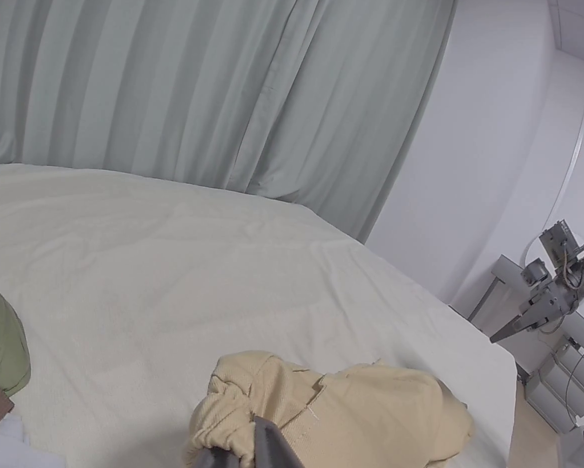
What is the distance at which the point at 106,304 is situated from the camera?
0.29 m

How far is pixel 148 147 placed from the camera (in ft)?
3.36

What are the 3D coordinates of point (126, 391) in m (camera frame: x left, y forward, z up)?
(0.167, 0.198, -0.158)

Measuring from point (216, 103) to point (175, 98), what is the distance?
20.0cm

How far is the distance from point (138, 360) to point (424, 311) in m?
0.84

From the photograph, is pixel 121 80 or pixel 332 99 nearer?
pixel 121 80

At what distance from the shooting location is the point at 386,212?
2185 millimetres

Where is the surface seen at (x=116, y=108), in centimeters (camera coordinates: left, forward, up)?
(67.8, 87.9, 54.7)

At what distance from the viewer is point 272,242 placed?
2.634 ft

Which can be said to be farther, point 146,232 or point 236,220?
point 236,220

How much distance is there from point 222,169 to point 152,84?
0.54 m

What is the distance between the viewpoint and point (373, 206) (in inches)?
86.28

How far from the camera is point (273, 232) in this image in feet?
2.97

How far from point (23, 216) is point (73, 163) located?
599 millimetres

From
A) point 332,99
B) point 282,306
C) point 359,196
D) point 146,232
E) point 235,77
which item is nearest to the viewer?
point 282,306

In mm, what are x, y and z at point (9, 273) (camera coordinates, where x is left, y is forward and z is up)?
(409, 240, -35)

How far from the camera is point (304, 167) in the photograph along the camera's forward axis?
5.232ft

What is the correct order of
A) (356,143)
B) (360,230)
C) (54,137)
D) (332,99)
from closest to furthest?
1. (54,137)
2. (332,99)
3. (356,143)
4. (360,230)

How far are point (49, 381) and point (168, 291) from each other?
229mm

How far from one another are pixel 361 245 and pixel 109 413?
4.241ft

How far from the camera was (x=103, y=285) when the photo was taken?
1.051 ft

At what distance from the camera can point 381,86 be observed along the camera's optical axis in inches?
65.40

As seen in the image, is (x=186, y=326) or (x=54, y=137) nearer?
(x=186, y=326)
